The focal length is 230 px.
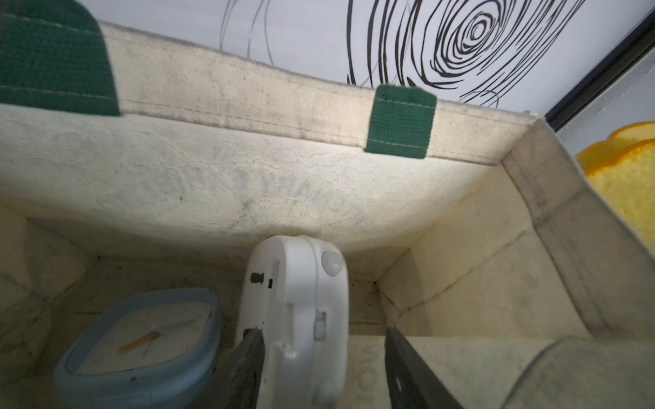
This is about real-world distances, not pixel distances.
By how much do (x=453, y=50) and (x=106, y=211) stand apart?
37.7cm

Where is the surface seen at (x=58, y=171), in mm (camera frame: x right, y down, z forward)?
(-142, -18, 121)

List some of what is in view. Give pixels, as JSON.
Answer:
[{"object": "blue square clock", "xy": [141, 332]}, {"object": "white alarm clock", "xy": [298, 300]}]

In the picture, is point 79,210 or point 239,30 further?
point 239,30

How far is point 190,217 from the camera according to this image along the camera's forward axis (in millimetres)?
163

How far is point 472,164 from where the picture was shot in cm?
14.6

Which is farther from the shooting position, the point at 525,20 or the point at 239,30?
the point at 525,20

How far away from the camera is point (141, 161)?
122 mm

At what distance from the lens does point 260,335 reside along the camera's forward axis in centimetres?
8.8

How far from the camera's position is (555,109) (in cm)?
43.3

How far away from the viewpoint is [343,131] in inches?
5.01

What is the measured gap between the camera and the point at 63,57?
0.09m

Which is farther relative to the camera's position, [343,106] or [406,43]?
[406,43]

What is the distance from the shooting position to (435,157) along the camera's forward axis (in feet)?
0.47

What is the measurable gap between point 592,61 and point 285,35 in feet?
1.64

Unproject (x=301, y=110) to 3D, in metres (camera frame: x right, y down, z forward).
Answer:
(-0.012, -0.047, 0.119)

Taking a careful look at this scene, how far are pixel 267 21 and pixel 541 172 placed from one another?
0.746ft

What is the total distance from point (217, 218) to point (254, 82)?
0.10m
